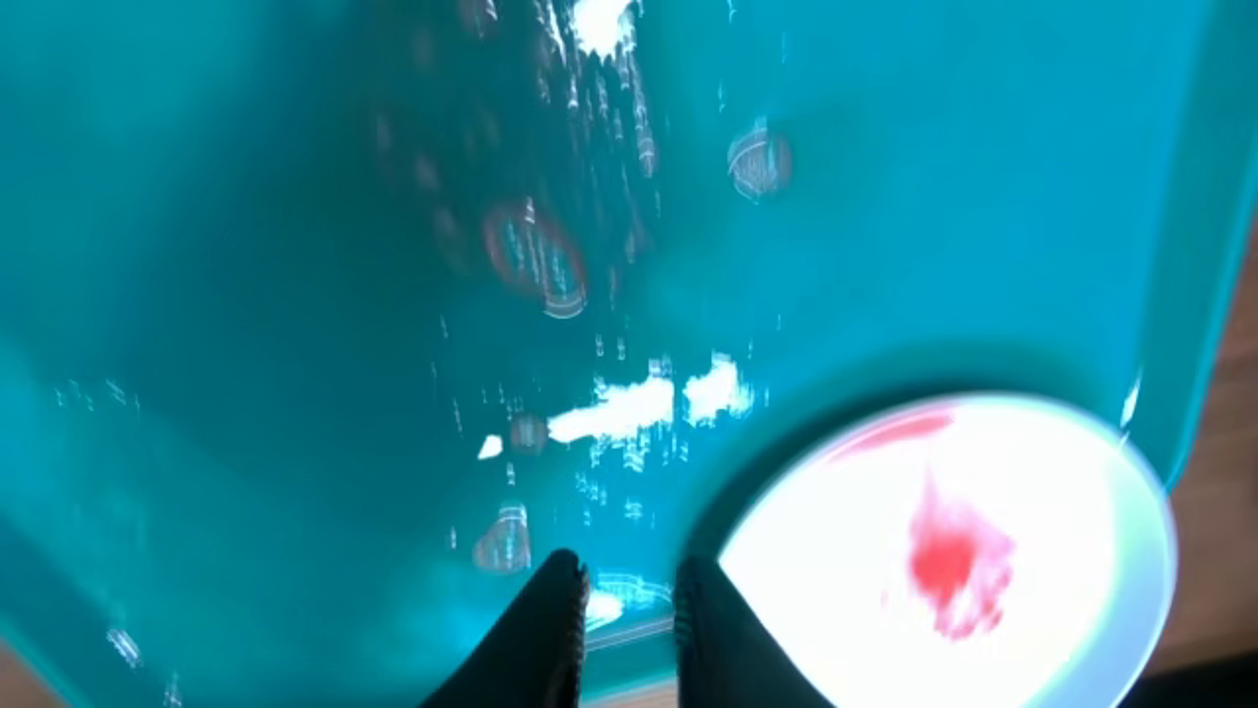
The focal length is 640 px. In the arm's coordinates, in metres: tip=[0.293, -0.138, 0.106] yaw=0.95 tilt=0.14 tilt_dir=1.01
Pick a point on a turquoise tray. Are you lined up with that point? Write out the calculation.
Turquoise tray: pixel (297, 295)
Going straight down, the gripper lands at: (578, 310)
Error right in the picture ≈ -0.079 m
Error up in the picture ≈ 0.009 m
Picture right, in the arm's axes = (cos(yaw), sin(yaw)) = (cos(0.95), sin(0.95)) = (0.582, 0.813)
Picture up, in the arm's axes = (-sin(yaw), cos(yaw)) = (-0.813, 0.582)
Move = error right × picture right + error up × picture up = -0.079 × (0.582, 0.813) + 0.009 × (-0.813, 0.582) = (-0.053, -0.059) m
Target = tip + move = (0.293, -0.138) + (-0.053, -0.059) = (0.240, -0.197) m
Distance to move = √((-0.053)² + (-0.059)²) = 0.079 m
Lined up (within 0.02 m)? 0.079 ≥ 0.02, so no
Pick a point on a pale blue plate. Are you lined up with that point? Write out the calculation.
Pale blue plate: pixel (924, 571)
Going straight down, the gripper lands at: (578, 310)
Error right in the picture ≈ 0.136 m
Error up in the picture ≈ -0.117 m
Picture right, in the arm's axes = (cos(yaw), sin(yaw)) = (cos(0.95), sin(0.95)) = (0.582, 0.813)
Picture up, in the arm's axes = (-sin(yaw), cos(yaw)) = (-0.813, 0.582)
Move = error right × picture right + error up × picture up = 0.136 × (0.582, 0.813) + (-0.117) × (-0.813, 0.582) = (0.174, 0.042) m
Target = tip + move = (0.293, -0.138) + (0.174, 0.042) = (0.467, -0.096) m
Distance to move = √(0.174² + 0.042²) = 0.179 m
Lined up (within 0.02 m)? 0.179 ≥ 0.02, so no
